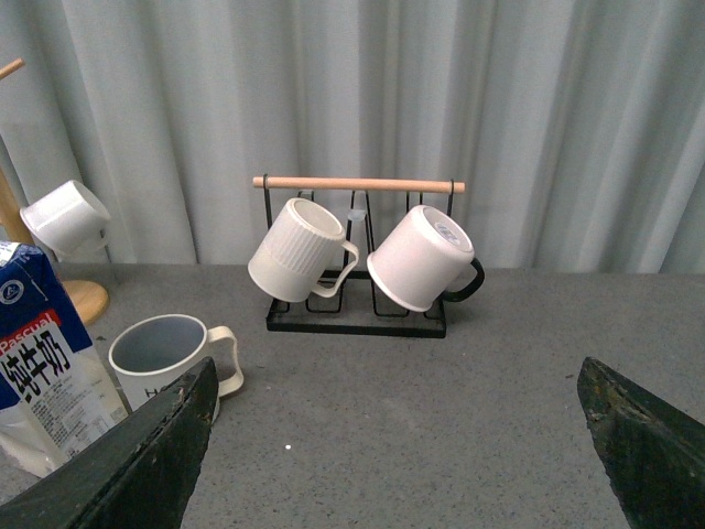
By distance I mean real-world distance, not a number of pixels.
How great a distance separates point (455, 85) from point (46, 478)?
600mm

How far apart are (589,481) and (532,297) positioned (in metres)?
0.294

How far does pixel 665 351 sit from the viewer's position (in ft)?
1.718

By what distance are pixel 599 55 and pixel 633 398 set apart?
634 millimetres

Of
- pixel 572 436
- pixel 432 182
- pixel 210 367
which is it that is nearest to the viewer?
pixel 210 367

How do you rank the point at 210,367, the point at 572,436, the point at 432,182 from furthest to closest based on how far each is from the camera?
1. the point at 432,182
2. the point at 572,436
3. the point at 210,367

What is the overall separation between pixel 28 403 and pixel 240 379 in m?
0.205

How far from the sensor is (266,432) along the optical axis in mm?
422

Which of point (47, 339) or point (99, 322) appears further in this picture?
point (99, 322)

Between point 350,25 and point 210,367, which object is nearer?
point 210,367

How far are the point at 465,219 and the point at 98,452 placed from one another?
67.9 centimetres

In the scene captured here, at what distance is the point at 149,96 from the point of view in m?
0.568

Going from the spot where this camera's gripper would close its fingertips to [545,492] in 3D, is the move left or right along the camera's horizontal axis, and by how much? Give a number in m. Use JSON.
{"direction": "right", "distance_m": 0.155}

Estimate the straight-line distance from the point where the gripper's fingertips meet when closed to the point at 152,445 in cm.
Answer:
5.0

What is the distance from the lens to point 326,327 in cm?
55.0

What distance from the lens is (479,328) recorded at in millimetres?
561

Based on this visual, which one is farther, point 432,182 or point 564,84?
point 564,84

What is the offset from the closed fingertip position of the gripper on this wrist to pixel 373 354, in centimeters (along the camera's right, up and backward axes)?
(1.6, -7.7, -41.8)

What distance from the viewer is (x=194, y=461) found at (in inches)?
3.43

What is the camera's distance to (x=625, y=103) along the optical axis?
569mm

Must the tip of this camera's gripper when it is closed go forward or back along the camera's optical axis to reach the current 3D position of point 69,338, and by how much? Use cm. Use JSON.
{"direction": "forward", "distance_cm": 20.9}

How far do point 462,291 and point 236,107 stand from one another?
37.4 centimetres

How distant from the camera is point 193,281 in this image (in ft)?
2.157

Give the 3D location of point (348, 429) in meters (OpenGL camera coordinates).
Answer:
(-0.005, -0.155, -0.426)

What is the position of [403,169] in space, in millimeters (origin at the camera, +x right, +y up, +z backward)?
(75, 151, -657)

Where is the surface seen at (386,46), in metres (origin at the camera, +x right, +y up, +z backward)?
(0.043, 0.291, -0.570)

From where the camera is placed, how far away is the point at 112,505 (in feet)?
0.207
